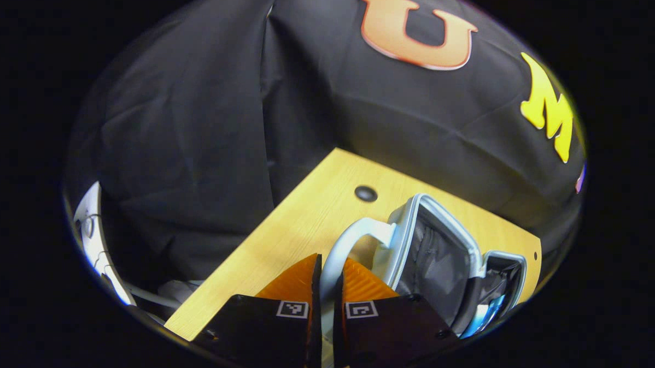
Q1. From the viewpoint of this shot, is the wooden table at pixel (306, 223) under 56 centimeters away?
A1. yes

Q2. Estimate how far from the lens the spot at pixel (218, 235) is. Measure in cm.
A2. 60.3 centimeters

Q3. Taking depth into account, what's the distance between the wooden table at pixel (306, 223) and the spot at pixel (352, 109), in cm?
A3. 32.7 centimeters

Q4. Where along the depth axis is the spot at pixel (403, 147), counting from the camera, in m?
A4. 0.414 meters

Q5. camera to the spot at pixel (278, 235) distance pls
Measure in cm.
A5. 26.7 centimeters

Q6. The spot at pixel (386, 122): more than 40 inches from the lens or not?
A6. no

